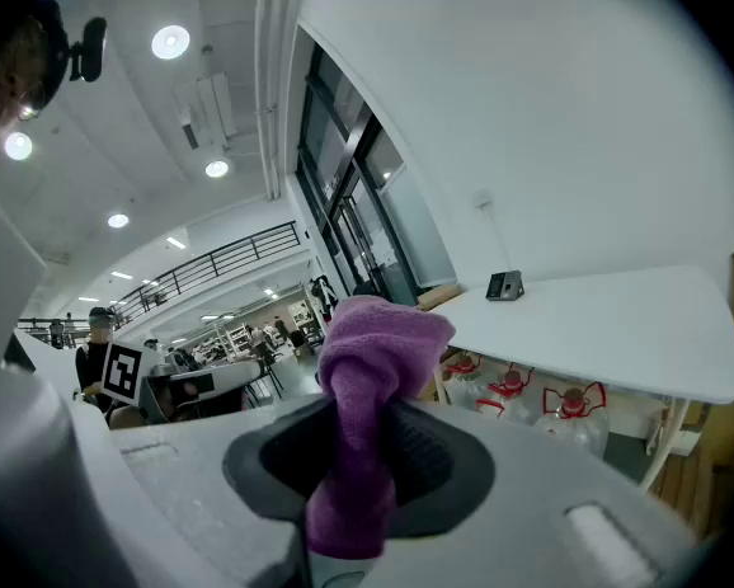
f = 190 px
**how far the purple cloth at (379, 349) from the spot at pixel (431, 253)**
1.97 metres

**Is the spot at pixel (396, 193) less than 3.9 metres out from the lens?**
yes

**Depth to the purple cloth at (379, 349), please.**
0.10 metres

**Using depth, how far is the spot at pixel (231, 172) from the spot at pixel (473, 236)?**
5.42 metres

**Let me know the depth of the spot at pixel (339, 193).**
2.83 metres

**Camera-to-spot at pixel (428, 227) range?**
1.78 metres

**does the camera sit more than 1.5 metres from the spot at pixel (231, 172)**
yes

**I need to know which of the spot at pixel (431, 253) and the spot at pixel (473, 236) is farther from the camera.**
the spot at pixel (431, 253)

